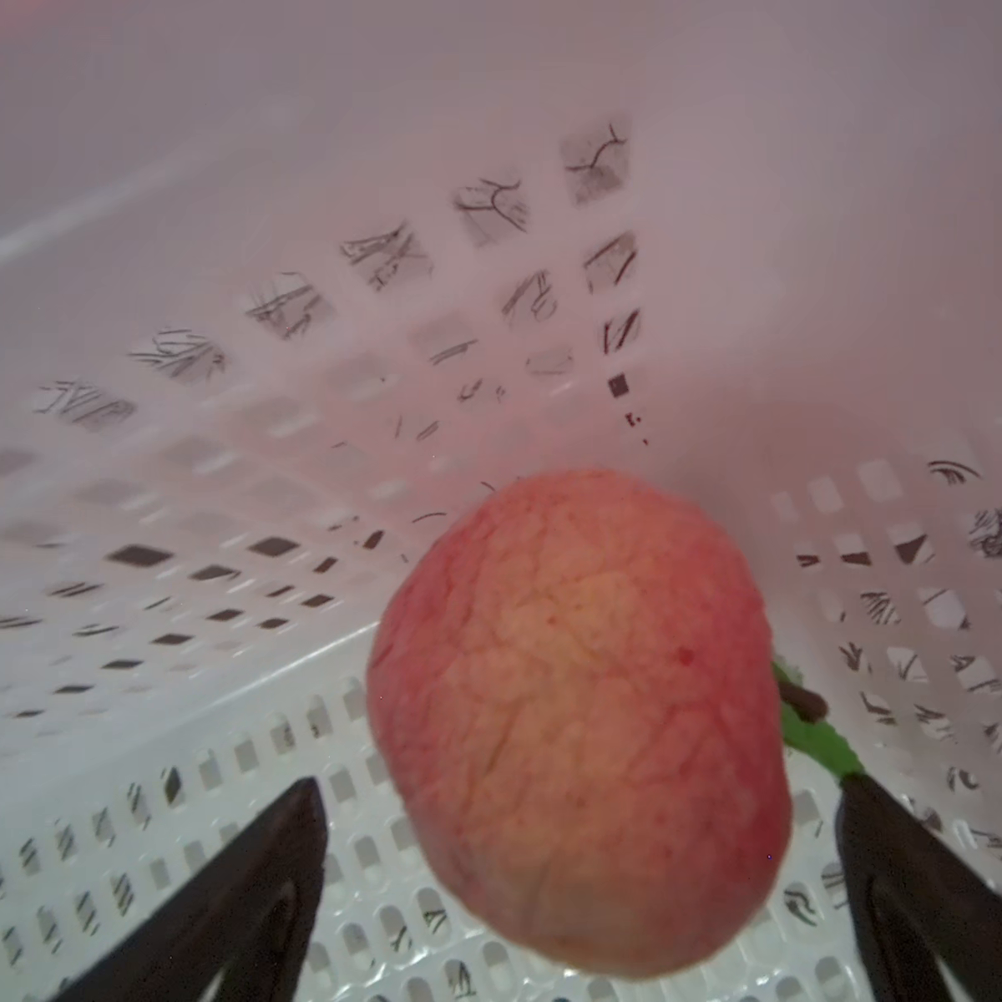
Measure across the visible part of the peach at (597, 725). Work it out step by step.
True size ≈ 5.7 cm
Edge pixels: (382, 757), (779, 699)
Size in pixels = √((779 - 382)² + (757 - 699)²) = 401 px
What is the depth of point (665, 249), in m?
0.066
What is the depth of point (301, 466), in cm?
7.6
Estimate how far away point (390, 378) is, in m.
0.068
